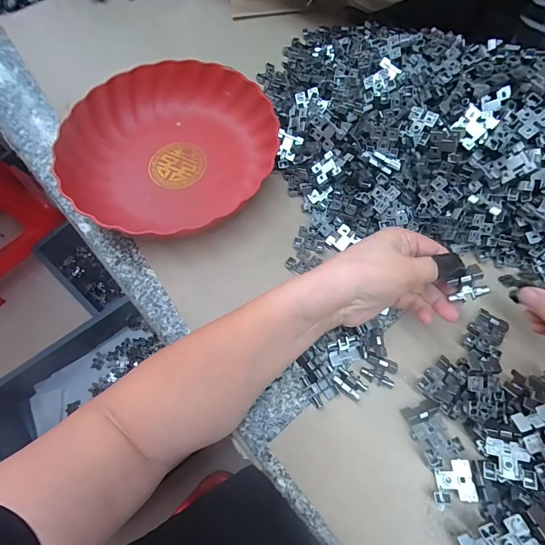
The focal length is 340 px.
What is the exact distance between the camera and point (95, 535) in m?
0.213

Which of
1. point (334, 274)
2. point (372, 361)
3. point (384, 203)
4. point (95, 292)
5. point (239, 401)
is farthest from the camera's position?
point (95, 292)

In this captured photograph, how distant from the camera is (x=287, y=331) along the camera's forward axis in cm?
25.8

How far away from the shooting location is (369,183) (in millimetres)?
354

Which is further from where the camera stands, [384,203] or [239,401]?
[384,203]

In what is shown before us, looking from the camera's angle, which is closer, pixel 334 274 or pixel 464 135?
pixel 334 274

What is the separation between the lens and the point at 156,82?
0.436 m

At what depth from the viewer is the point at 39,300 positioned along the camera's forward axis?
1.279 meters

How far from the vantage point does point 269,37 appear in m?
0.507

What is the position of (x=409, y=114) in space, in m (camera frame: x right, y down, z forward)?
(0.139, -0.160, 0.345)

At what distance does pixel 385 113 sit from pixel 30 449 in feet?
1.408

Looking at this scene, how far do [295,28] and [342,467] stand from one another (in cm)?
57.5

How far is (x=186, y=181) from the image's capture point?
1.352ft

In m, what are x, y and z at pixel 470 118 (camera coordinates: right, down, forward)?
(0.187, -0.145, 0.322)

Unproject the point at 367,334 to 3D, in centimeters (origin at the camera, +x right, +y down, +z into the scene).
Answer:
(9.0, 5.9, 32.3)

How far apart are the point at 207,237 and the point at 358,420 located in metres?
0.232

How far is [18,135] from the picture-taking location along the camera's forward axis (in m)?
0.455

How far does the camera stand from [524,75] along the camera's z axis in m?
0.312

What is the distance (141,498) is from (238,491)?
22.7 cm

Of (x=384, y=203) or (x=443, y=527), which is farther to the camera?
(x=384, y=203)

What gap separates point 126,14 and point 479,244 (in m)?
0.628

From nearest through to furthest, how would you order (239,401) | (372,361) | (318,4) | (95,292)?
1. (239,401)
2. (372,361)
3. (318,4)
4. (95,292)

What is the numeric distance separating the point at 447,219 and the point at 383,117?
13.0cm
